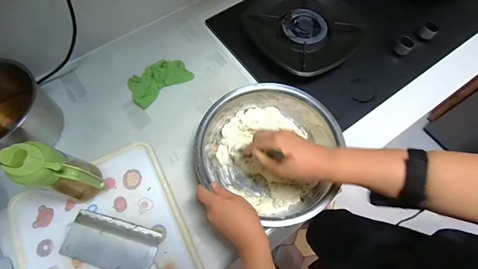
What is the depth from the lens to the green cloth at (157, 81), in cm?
64.7
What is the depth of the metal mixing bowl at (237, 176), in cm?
55.1
